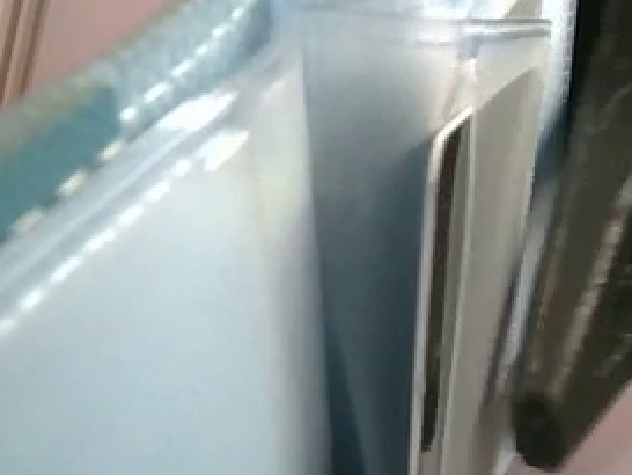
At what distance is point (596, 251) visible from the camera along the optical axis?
111 mm

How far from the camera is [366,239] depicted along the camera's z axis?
0.09 metres

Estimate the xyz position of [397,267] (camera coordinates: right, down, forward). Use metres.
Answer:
(0.008, 0.003, 0.086)

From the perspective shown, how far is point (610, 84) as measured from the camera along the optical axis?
0.12 metres

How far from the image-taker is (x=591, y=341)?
0.11 meters

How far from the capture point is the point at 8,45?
95.9 centimetres

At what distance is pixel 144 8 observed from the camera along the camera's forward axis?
0.91 meters

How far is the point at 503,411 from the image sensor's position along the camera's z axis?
0.11 meters

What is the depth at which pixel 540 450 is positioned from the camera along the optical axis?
105 mm

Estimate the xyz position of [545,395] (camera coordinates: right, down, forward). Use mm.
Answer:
(27, 18, 102)

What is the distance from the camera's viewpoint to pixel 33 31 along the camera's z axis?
95.9 cm

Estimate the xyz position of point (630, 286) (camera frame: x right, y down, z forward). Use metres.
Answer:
(0.053, 0.008, 0.148)
